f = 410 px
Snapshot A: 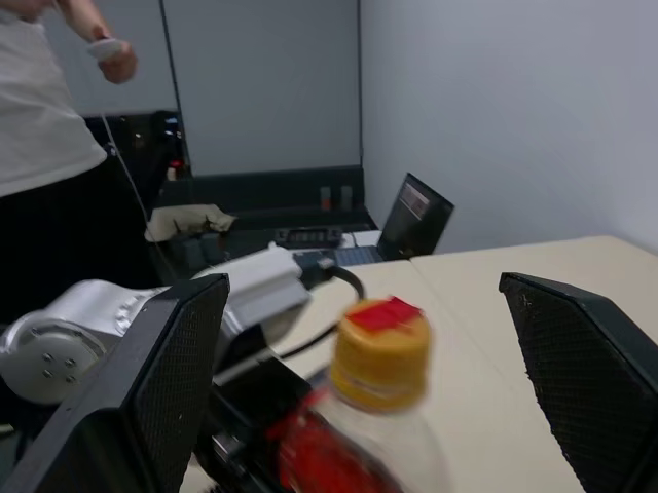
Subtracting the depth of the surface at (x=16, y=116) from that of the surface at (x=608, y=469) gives -0.753 meters.
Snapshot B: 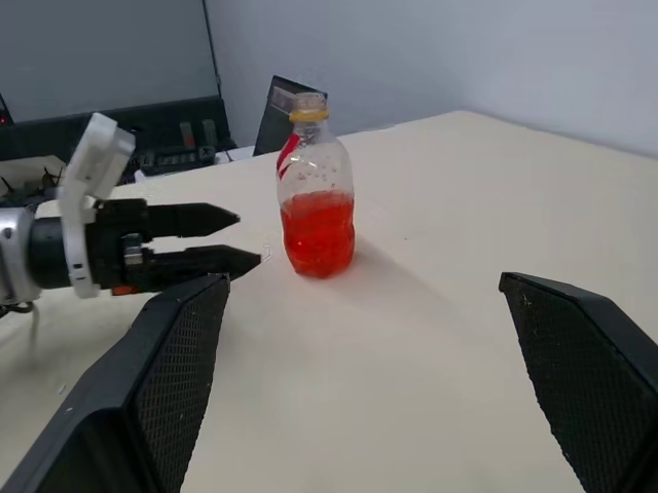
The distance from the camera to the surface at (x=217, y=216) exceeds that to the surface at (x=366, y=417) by 0.082 meters.
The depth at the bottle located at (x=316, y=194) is 0.347 meters.
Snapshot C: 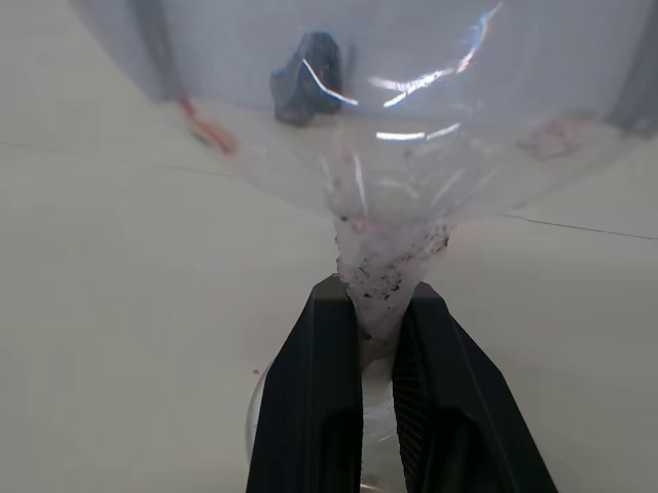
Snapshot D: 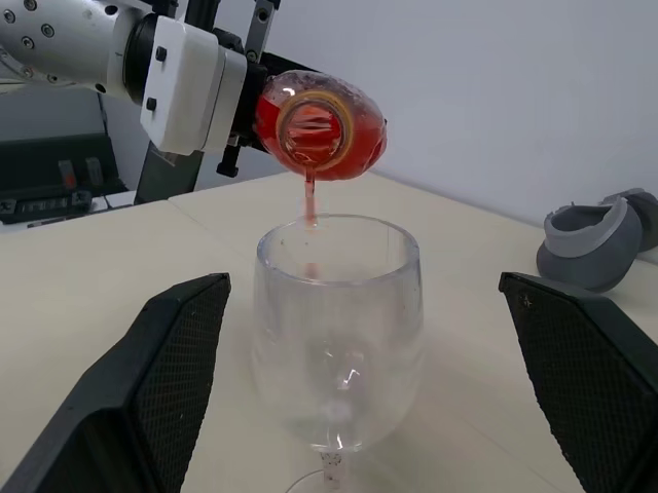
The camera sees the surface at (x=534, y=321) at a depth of 0.087 meters.
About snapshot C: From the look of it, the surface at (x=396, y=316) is 0.074 meters from the camera.
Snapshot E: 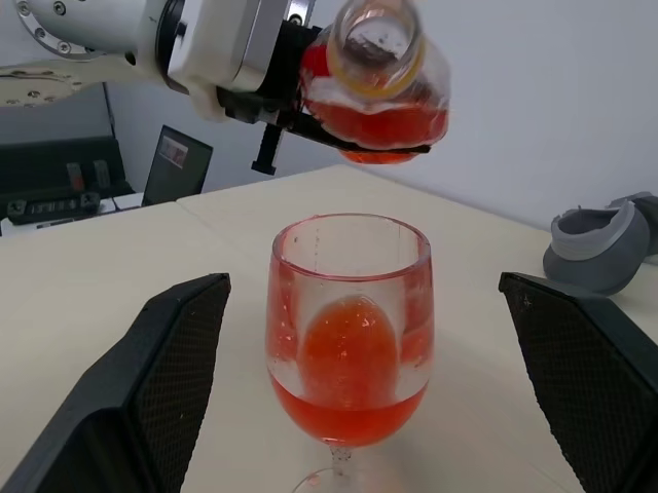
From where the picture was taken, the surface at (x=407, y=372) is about 0.162 meters away.
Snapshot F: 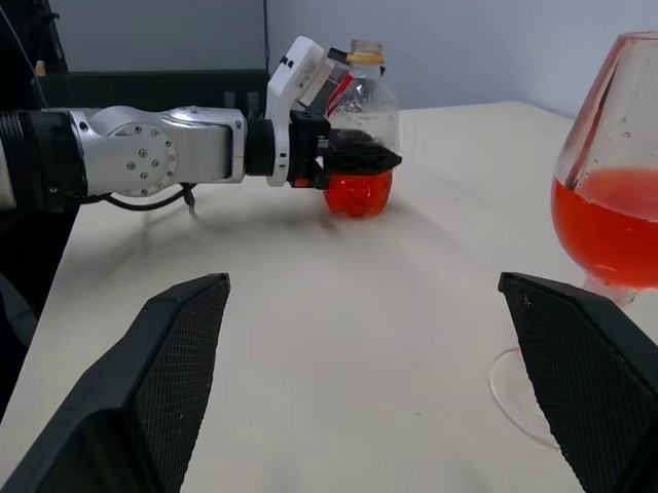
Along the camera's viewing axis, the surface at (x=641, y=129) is 0.150 meters out.
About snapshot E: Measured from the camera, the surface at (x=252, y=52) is 0.159 meters away.
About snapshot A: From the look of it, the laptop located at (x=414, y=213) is 0.946 meters from the camera.
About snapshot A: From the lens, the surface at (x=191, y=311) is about 0.079 meters away.
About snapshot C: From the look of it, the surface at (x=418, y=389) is 0.064 meters from the camera.
